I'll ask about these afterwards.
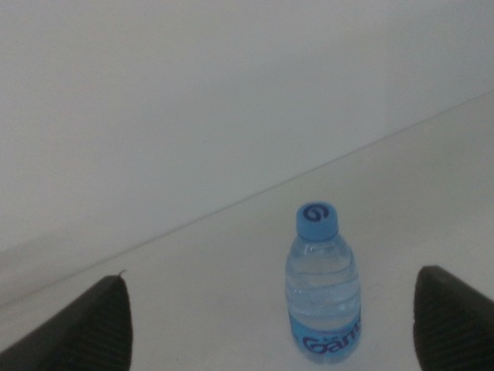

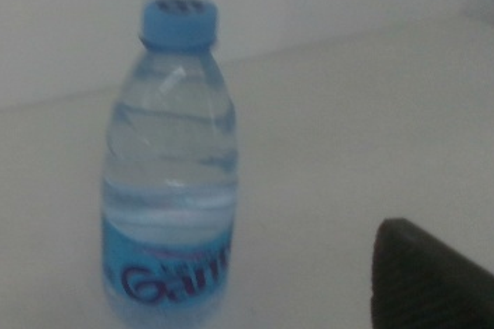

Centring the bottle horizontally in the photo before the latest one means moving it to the left.
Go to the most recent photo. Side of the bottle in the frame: left.
